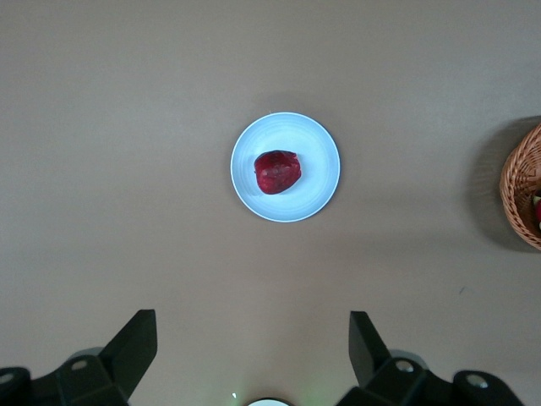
* **fingertip distance (the dark red apple at x=276, y=167):** 40.4 cm
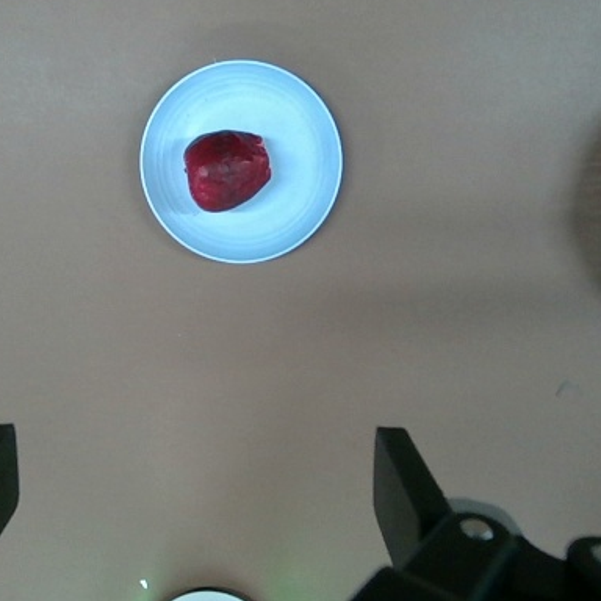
* **fingertip distance (the dark red apple at x=226, y=163):** 40.3 cm
